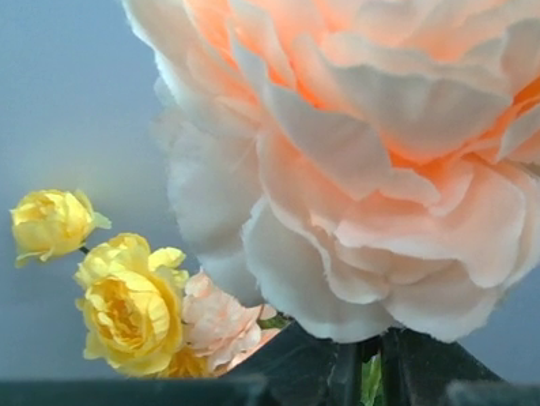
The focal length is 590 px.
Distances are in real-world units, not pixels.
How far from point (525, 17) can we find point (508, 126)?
1.4 centimetres

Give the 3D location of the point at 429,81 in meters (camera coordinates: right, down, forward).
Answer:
(0.019, -0.015, 0.069)

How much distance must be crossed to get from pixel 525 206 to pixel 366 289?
0.025 m

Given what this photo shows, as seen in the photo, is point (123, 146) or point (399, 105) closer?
point (399, 105)

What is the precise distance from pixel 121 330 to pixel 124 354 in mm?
12

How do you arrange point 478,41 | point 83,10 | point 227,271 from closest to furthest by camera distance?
point 478,41, point 227,271, point 83,10

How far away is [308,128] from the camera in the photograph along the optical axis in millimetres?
77

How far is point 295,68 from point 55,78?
1.120 feet

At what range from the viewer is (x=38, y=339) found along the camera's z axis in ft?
1.584

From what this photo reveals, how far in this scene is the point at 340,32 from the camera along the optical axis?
74mm

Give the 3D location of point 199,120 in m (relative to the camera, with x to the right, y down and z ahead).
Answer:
(-0.010, -0.012, 0.088)

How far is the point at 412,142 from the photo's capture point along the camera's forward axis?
0.075 metres

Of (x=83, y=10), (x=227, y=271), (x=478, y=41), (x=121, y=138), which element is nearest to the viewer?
(x=478, y=41)

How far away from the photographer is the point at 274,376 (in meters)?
0.080

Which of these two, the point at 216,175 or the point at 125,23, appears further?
the point at 125,23

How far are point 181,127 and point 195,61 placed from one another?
0.39 inches

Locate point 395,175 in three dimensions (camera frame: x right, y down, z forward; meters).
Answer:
(0.017, -0.004, 0.077)

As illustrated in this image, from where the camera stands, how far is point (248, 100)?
0.084 meters

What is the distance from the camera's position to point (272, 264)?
8.3 cm

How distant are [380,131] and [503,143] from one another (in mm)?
17

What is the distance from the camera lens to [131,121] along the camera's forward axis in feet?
1.337

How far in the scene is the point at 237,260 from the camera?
89mm

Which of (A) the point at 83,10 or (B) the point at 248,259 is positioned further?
(A) the point at 83,10
